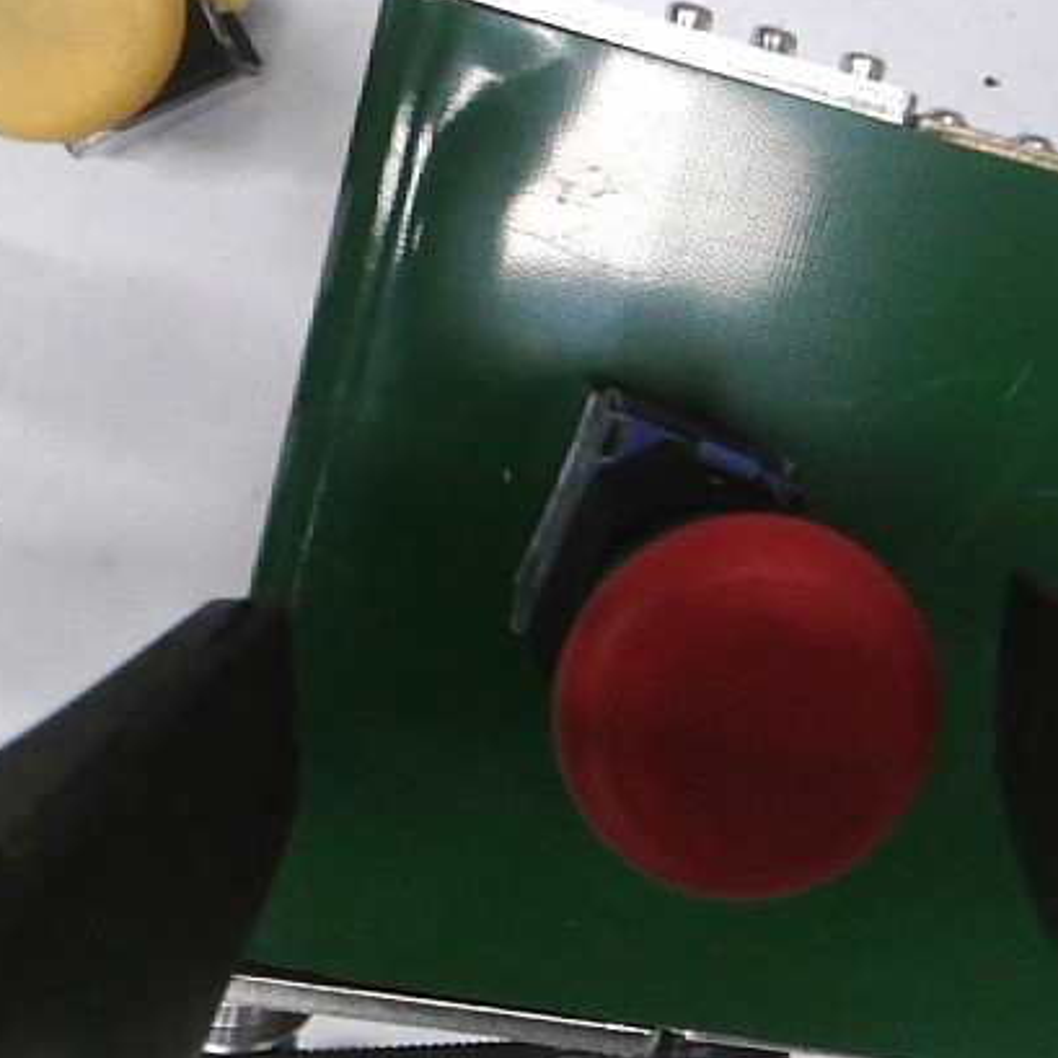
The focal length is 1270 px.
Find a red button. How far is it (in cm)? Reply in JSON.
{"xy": [751, 689], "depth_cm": 12.9}
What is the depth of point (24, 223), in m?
0.240
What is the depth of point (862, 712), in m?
0.131
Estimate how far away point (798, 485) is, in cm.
19.7
